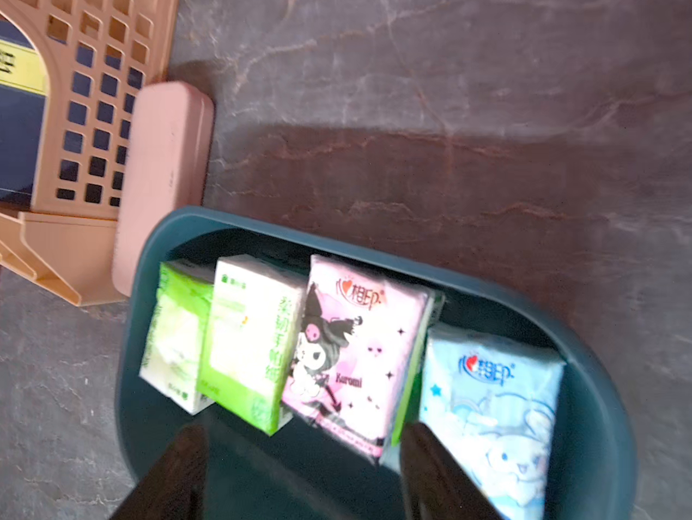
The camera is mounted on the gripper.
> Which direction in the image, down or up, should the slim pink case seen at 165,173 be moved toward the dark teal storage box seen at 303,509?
Down.
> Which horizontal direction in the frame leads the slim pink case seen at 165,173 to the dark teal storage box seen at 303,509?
Right.
